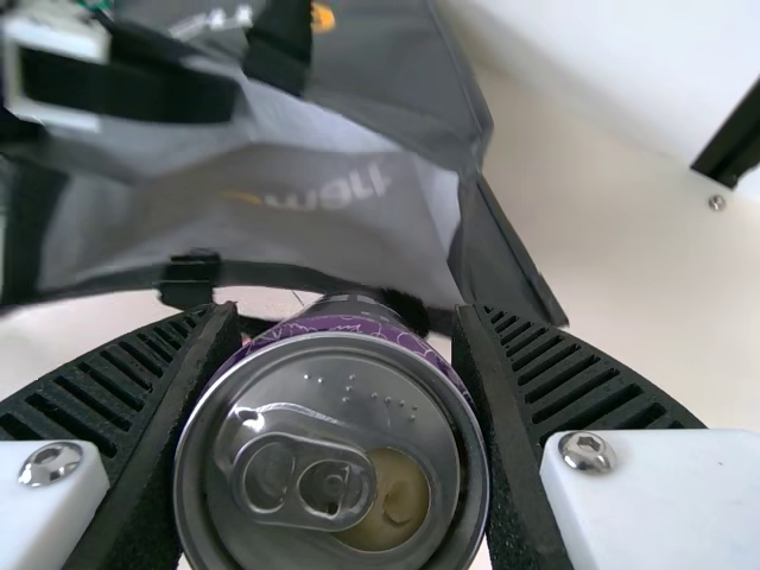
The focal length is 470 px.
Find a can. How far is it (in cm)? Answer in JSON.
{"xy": [330, 451], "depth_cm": 7.5}
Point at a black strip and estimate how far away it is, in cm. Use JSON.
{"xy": [729, 154], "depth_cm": 38.3}
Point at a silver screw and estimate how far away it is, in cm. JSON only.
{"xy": [584, 450], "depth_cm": 6.3}
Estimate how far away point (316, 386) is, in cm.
8.3
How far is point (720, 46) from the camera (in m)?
0.32
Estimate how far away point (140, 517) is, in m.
0.07
